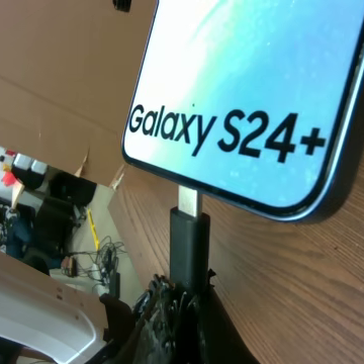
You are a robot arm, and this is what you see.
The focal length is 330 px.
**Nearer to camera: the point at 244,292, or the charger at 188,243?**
the charger at 188,243

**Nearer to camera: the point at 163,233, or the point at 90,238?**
the point at 163,233

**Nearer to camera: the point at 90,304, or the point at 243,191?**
the point at 243,191

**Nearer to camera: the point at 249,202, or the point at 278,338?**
the point at 249,202

